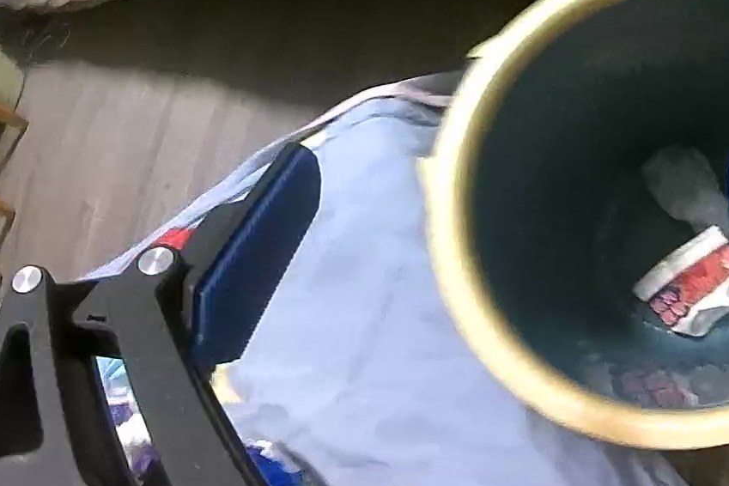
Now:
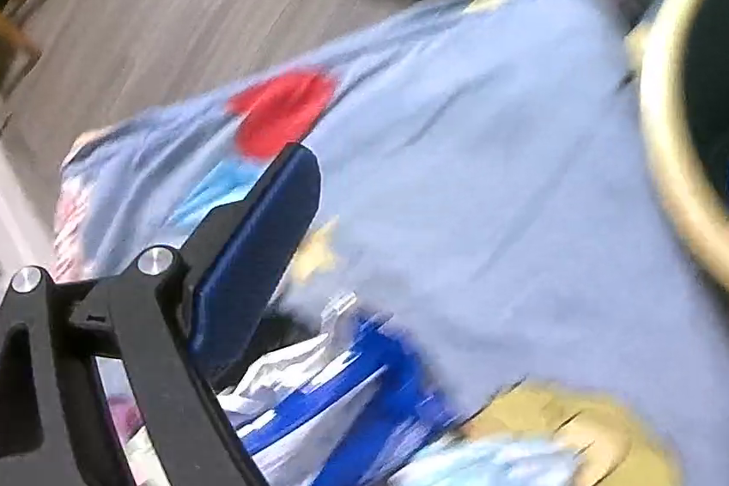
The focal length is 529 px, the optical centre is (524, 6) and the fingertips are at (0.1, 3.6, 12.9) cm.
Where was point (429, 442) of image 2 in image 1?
out of view
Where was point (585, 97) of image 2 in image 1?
[396, 227]
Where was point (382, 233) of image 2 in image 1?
[263, 370]
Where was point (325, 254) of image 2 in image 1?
[228, 389]
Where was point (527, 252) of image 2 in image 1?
[373, 380]
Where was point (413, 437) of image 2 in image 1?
out of view
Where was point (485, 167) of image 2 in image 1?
[326, 303]
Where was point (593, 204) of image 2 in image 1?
[418, 332]
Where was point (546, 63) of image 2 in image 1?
[359, 198]
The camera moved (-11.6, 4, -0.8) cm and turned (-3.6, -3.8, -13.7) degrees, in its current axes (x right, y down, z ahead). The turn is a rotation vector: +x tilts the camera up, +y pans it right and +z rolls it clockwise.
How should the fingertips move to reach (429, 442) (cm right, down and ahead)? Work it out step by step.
Match in image 1: out of view, so can't triangulate
Estimated depth ≈ 20.2 cm
Right of the camera ≈ -4.9 cm
Down from the camera ≈ 22.7 cm
From the fingertips = (right, down, depth) - fingertips = (-4.9, 22.7, 20.2) - (0.1, 3.6, 12.9) = (-5.0, 19.1, 7.3) cm
Between the fingers? no
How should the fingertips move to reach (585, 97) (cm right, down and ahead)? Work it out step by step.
Match in image 1: (396, 227)
Lens distortion: too large to triangulate
Estimated depth ≈ 30.0 cm
Right of the camera = (x - centre x) * depth / focal length = (585 - 524) * 30.0 / 529 = 3.5 cm
Down from the camera = (y - centre y) * depth / focal length = (97 - 6) * 30.0 / 529 = 5.2 cm
From the fingertips = (right, down, depth) - fingertips = (3.5, 5.2, 30.0) - (0.1, 3.6, 12.9) = (3.4, 1.6, 17.1) cm
Between the fingers? no
